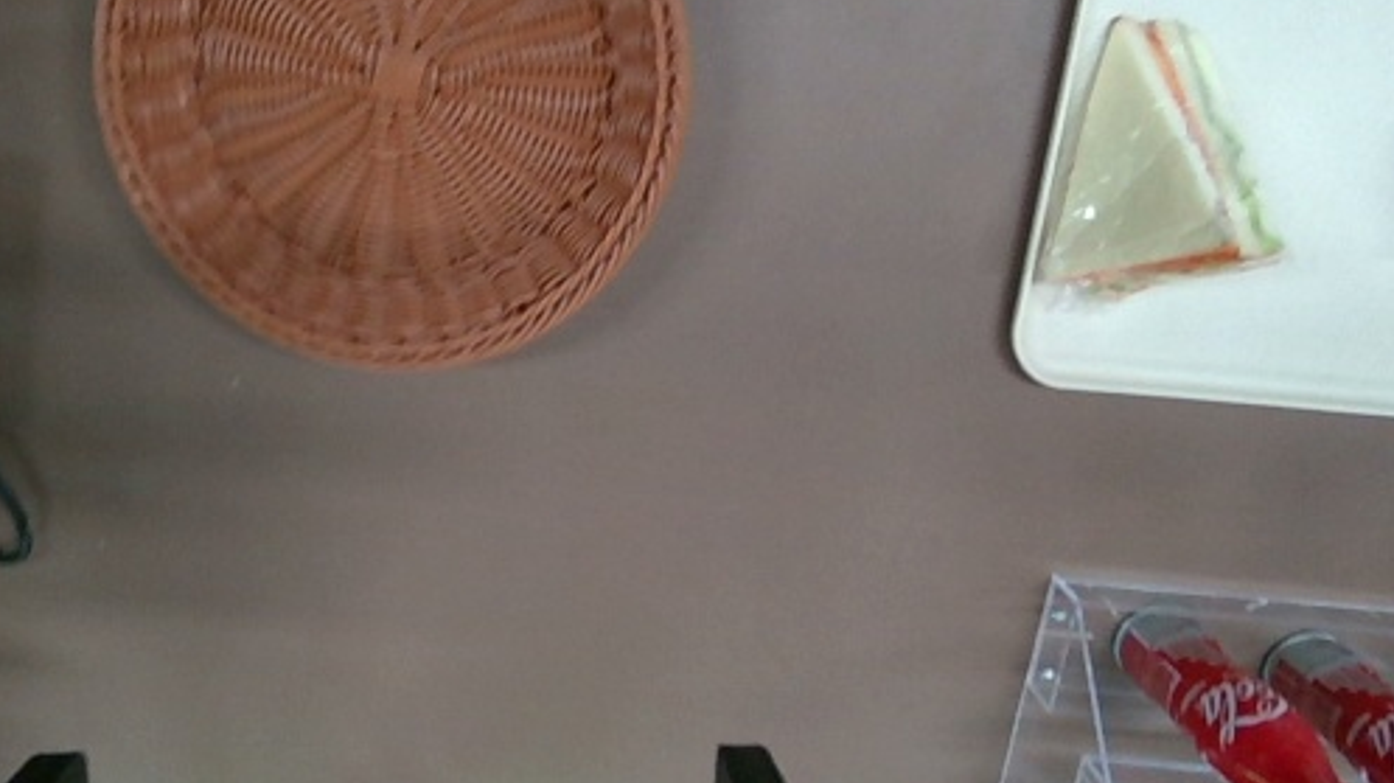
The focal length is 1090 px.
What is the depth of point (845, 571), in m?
0.66
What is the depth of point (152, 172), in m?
0.55
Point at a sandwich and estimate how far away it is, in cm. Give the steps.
Position in the image: (1159, 164)
Opposite edges: (1106, 38), (1166, 278)
Apparent span = sqrt((1166 - 1106)^2 + (278 - 38)^2) = 247 px
True span ≈ 13.1 cm
Depth = focal length * true span / apparent span = 1090 * 13.1 / 247 = 57.8 cm
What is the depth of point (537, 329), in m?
0.56
